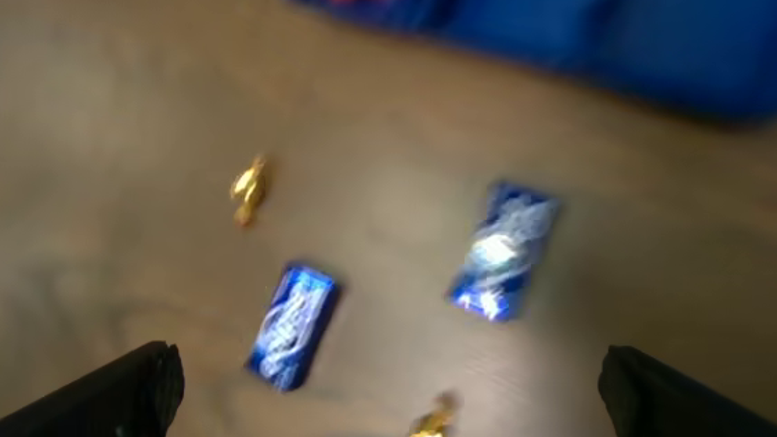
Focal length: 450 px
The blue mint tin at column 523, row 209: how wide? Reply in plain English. Maybe 0.035 metres.
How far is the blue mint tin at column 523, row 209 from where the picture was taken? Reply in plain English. That's 0.261 metres.
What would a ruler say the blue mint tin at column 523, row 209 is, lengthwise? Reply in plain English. close to 0.077 metres
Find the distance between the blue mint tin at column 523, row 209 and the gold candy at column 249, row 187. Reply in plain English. Approximately 0.198 metres.
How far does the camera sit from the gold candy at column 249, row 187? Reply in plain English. About 0.336 metres.
